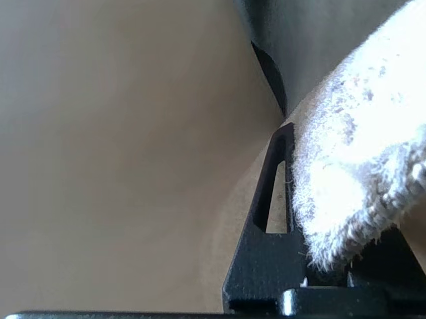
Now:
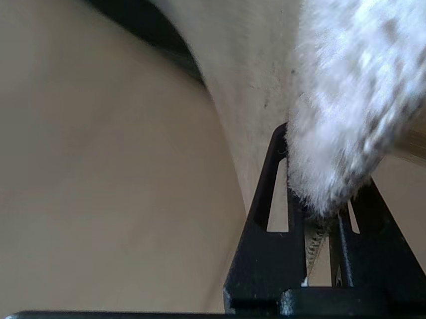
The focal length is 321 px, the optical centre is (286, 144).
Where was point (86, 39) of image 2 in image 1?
[246, 98]
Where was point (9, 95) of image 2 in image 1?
[179, 125]
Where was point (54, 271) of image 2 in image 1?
[115, 290]
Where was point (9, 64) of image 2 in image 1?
[192, 101]
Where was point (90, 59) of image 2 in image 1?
[240, 114]
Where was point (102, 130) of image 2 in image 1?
[216, 175]
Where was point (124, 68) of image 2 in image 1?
[256, 129]
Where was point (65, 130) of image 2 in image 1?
[195, 165]
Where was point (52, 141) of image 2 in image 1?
[182, 171]
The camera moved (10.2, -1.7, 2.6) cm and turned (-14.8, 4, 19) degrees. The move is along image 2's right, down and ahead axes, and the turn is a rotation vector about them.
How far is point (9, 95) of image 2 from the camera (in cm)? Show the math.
Same point in image 1: (179, 125)
Lens distortion: too large to triangulate
Depth: about 28.2 cm
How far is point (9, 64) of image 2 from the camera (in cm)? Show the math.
Same point in image 1: (192, 101)
Lens distortion: too large to triangulate
Depth: about 27.3 cm
